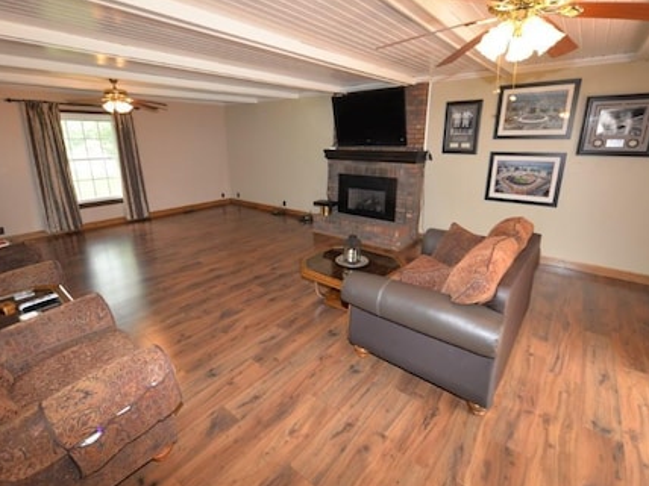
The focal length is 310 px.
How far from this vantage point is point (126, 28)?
212cm

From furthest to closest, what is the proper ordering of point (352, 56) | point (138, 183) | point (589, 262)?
point (138, 183) → point (589, 262) → point (352, 56)

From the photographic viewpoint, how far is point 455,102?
4097 millimetres

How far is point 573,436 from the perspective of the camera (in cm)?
182

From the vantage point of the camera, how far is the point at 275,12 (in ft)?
6.47

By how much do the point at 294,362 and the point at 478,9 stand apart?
2.80 m

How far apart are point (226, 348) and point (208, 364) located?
187 millimetres

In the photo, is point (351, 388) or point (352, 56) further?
point (352, 56)

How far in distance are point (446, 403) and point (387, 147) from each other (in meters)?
3.72

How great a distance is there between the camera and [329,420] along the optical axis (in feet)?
6.21

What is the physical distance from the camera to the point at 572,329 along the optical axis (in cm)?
275

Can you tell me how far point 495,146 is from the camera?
397 centimetres

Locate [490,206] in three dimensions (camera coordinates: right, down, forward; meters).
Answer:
(2.23, -0.53, 4.22)

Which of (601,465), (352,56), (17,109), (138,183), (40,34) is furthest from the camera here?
(138,183)

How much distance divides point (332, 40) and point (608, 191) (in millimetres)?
3406

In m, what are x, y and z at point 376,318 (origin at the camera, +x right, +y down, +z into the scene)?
(0.34, 0.49, 2.12)

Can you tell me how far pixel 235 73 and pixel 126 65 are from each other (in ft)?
3.87

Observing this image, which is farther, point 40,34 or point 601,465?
point 40,34

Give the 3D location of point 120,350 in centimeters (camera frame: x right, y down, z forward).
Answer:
(-110, 56, 168)

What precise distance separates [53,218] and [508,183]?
22.9 feet

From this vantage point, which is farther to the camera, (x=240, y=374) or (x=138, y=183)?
(x=138, y=183)

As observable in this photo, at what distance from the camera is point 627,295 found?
330cm

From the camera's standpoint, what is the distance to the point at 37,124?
4.55 m
